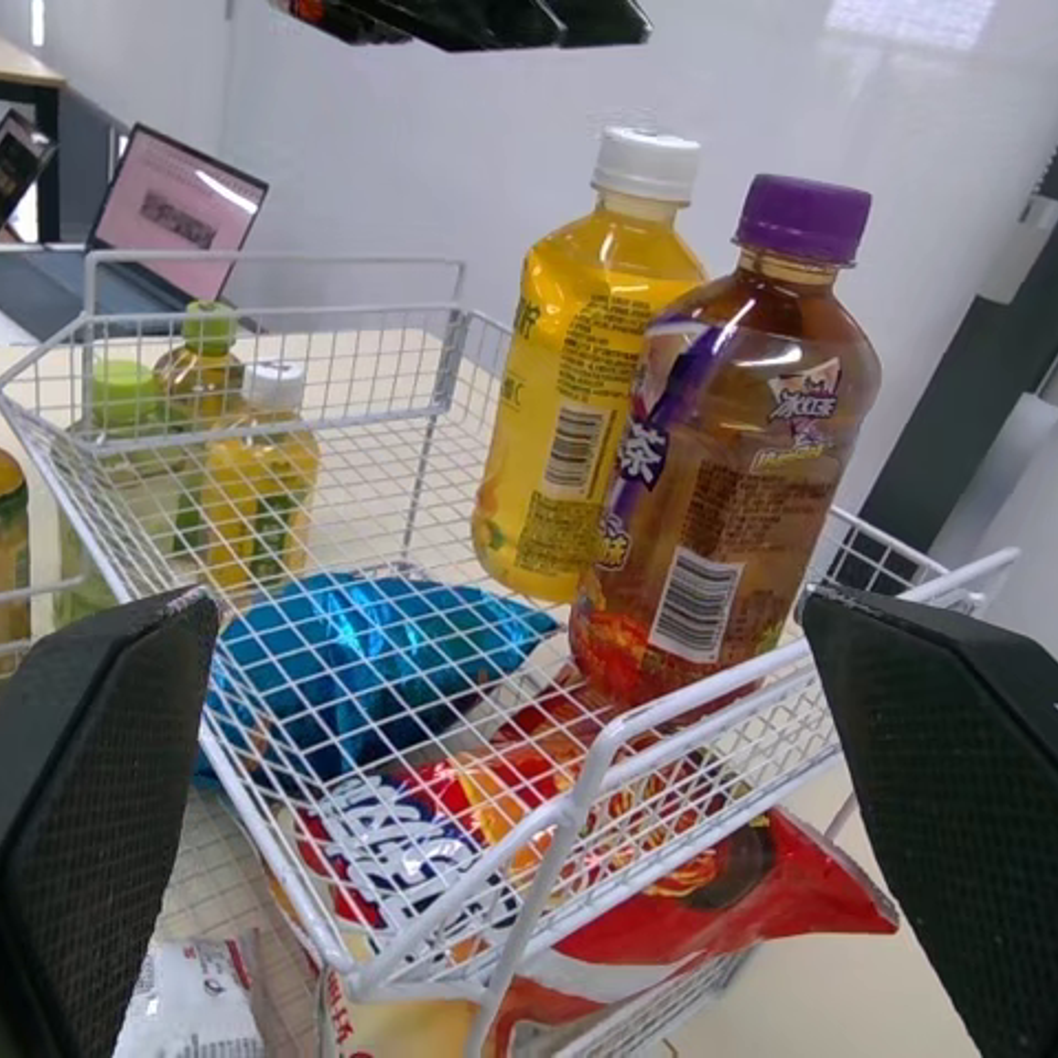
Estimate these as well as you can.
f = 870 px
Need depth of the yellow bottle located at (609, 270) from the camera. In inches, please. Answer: 10.2
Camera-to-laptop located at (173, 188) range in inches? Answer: 50.2
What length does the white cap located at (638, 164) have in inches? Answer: 1.2
